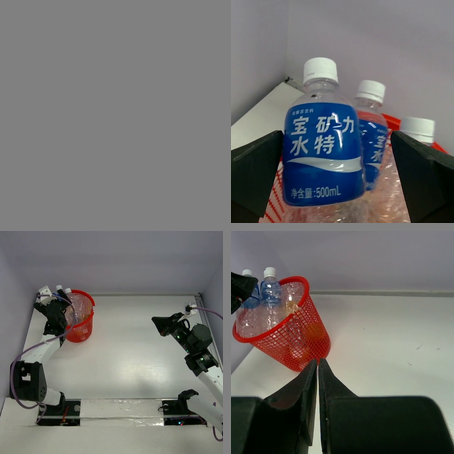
What's the distance between the gripper's fingertips and the orange bottle at x=314, y=331? A rough figure will do. Write numbers in words. Answer: four hundred five millimetres
